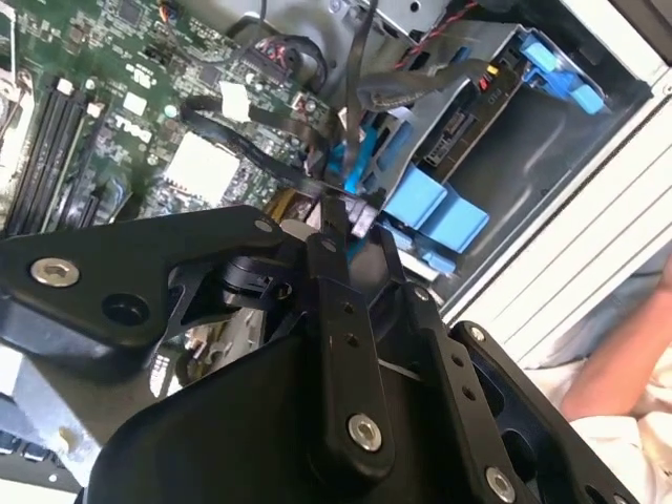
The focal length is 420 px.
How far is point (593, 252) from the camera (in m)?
0.437
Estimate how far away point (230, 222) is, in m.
0.104
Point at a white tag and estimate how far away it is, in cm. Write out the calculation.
Pixel: (234, 93)
Edges: (235, 83), (235, 120)
Size in the image = 120 - 83 = 37 px
Actual size: about 2.5 cm
Depth = focal length * actual size / size in the image = 420 * 2.5 / 37 = 28.4 cm
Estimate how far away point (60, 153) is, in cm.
29.0
